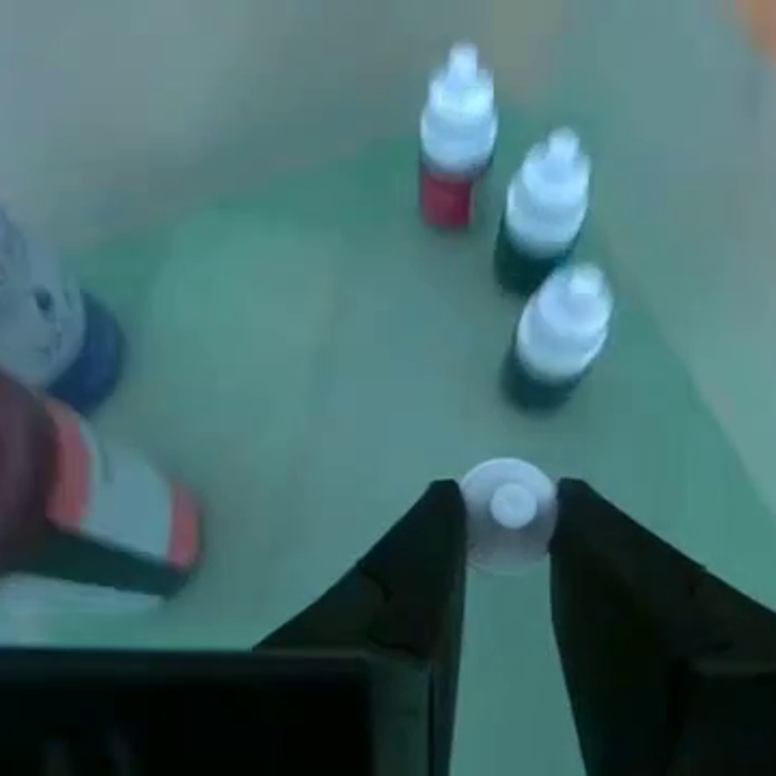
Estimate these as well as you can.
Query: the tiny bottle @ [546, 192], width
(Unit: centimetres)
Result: 1.7 centimeters
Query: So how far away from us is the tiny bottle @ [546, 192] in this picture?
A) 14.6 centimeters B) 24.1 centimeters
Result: A)
